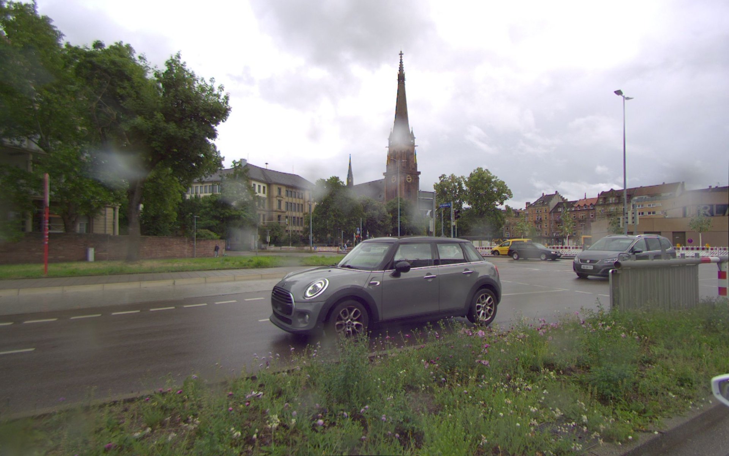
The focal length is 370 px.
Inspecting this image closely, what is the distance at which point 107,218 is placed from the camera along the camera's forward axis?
4700 centimetres

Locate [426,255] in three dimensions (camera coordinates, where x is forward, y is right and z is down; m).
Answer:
(7.54, 1.19, 0.48)

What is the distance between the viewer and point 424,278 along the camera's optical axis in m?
5.68

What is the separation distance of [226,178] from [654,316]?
62.2m

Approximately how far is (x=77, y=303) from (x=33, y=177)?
26.9 m

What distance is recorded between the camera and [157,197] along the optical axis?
35036 millimetres

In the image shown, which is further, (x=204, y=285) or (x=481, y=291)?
(x=204, y=285)

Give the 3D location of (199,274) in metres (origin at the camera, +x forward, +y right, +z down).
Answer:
(13.45, -6.03, 1.50)

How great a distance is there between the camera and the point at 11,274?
12999mm

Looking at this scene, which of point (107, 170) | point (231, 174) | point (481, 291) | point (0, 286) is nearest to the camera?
point (481, 291)

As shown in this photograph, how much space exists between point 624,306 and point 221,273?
40.3ft

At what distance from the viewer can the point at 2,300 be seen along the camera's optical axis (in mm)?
9502

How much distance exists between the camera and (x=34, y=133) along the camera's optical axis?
110ft

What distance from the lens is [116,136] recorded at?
19.5 metres

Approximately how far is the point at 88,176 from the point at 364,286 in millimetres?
31765

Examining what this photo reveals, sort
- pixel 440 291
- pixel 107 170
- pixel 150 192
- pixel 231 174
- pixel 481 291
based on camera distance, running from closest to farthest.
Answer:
pixel 440 291, pixel 481 291, pixel 107 170, pixel 150 192, pixel 231 174

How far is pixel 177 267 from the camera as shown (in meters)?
15.6

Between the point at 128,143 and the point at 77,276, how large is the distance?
266 inches

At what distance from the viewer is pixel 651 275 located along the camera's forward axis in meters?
6.17

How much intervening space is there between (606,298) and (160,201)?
37.9 meters

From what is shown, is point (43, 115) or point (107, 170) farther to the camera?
point (43, 115)

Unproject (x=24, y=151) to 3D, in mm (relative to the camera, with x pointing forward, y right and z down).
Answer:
(38393, -35168, -7782)

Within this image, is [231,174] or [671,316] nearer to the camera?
[671,316]
